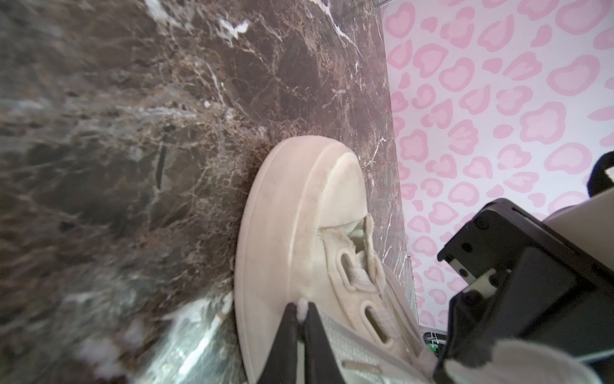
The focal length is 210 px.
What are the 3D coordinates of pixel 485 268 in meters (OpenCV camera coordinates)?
(0.126, 0.049, 0.144)

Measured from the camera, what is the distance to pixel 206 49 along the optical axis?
109mm

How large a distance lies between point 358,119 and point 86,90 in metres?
0.300

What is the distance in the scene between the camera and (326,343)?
7.0 centimetres

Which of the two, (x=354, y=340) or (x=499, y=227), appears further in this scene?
(x=499, y=227)

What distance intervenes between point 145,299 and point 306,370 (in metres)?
0.063

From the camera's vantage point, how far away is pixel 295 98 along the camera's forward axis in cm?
17.7

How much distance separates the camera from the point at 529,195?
55.2cm

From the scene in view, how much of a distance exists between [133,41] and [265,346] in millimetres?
134

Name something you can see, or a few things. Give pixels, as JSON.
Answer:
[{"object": "lace strand", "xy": [303, 310]}]

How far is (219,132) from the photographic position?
0.370 ft

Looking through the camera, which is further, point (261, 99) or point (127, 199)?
point (261, 99)

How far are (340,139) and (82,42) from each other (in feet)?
0.725

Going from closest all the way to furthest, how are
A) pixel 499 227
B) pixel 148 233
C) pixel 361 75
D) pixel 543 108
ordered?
pixel 148 233 → pixel 499 227 → pixel 361 75 → pixel 543 108

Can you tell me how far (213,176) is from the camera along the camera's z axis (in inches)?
4.27

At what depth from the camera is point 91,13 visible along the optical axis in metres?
0.073

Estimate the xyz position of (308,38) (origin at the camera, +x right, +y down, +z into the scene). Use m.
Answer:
(0.009, -0.133, 0.201)

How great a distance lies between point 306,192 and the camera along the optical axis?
4.19 inches
